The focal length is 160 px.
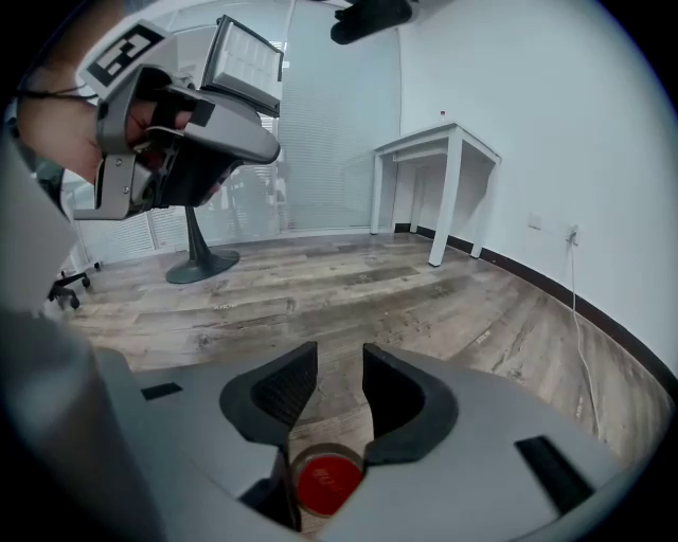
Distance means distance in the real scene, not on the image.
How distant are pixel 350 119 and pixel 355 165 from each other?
391mm

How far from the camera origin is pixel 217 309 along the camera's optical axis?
436 mm

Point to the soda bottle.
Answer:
(329,480)

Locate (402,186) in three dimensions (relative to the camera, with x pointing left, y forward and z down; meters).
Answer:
(-0.589, 1.397, -0.740)

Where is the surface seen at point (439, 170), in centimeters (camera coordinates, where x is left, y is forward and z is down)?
(-88.2, 118.3, -83.3)

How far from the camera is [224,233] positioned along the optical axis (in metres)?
1.050

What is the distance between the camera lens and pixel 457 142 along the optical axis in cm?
53.7

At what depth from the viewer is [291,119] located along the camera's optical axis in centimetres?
89.2

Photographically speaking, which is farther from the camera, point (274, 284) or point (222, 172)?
point (274, 284)

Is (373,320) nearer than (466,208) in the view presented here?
Yes

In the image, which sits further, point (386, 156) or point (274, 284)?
point (386, 156)

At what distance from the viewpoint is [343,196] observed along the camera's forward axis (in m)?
1.270

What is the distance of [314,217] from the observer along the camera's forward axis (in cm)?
125.8

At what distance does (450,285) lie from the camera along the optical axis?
636mm

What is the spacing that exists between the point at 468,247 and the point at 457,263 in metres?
0.342

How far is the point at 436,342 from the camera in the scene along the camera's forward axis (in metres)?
0.363

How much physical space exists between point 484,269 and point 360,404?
1.061 m

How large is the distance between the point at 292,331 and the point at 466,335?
1.624ft
